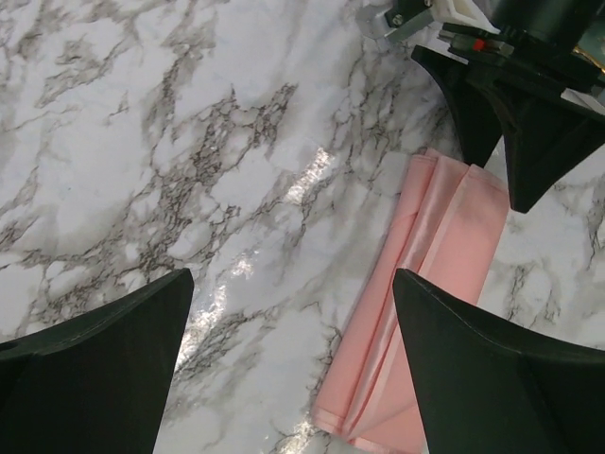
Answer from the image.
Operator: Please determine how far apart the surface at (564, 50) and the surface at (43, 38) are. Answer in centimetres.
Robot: Around 39.5 cm, point to point.
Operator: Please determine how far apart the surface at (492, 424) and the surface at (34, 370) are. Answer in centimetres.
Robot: Around 8.5 cm, point to point.
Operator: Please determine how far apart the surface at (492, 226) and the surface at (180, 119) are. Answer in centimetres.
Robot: Around 28.6 cm, point to point.
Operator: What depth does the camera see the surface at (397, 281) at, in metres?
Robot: 0.144 m or so.
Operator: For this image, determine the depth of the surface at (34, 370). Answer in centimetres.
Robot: About 6.5 cm from the camera.
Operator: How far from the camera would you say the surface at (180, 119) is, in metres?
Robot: About 0.318 m.
